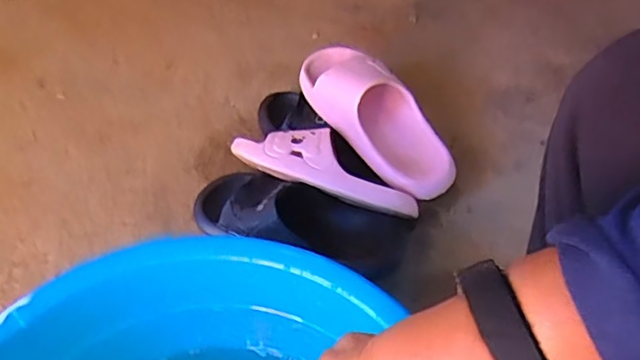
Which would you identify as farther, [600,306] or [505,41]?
[505,41]

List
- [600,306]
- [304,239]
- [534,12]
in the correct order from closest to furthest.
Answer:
[600,306], [304,239], [534,12]

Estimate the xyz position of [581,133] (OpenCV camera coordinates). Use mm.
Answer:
(152, -27, 337)

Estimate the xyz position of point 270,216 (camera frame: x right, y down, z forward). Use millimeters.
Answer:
(-57, 42, 670)

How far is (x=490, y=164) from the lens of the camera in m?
0.82

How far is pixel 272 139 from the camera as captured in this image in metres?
0.71

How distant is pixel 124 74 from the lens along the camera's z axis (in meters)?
0.95

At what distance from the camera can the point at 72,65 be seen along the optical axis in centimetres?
96.9

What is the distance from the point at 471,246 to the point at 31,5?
2.965 ft

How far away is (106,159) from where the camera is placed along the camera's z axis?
2.735 feet

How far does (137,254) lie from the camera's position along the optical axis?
530mm

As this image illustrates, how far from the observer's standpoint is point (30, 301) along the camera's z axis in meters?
0.50

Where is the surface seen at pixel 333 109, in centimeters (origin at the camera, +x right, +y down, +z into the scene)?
(1.7, -8.8, 71.9)

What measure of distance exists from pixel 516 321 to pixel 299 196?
434mm

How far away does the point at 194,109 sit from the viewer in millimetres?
887

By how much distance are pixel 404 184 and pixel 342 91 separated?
0.14 metres

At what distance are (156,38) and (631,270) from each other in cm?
89.6

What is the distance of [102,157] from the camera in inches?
32.94

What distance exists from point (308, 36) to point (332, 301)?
577 mm

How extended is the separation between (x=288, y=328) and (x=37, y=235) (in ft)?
1.31

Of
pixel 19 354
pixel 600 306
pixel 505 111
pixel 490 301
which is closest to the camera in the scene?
pixel 600 306

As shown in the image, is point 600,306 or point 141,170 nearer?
point 600,306

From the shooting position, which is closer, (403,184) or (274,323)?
(274,323)
